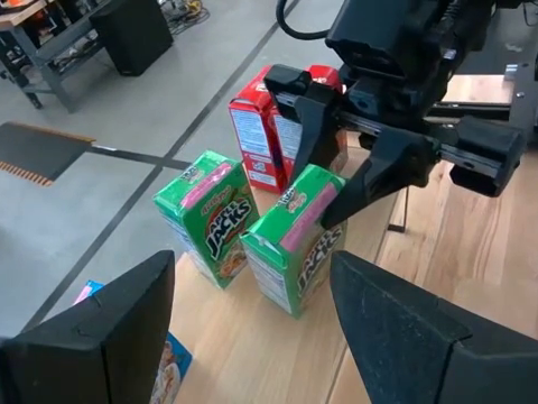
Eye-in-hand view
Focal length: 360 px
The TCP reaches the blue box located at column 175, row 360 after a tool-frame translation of 5 centimeters left, 17 centimeters down and 15 centimeters forward.
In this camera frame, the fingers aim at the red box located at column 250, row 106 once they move up.
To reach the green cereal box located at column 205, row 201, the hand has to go left.
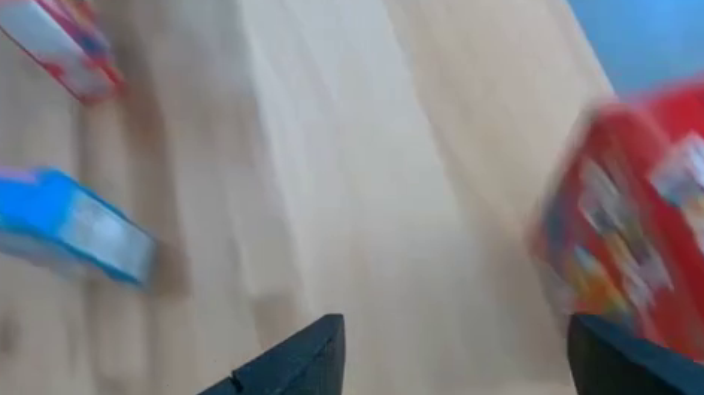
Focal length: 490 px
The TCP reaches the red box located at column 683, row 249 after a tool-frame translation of 6 centimeters right, 1 centimeter up and 2 centimeters forward.
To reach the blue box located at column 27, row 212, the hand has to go left.
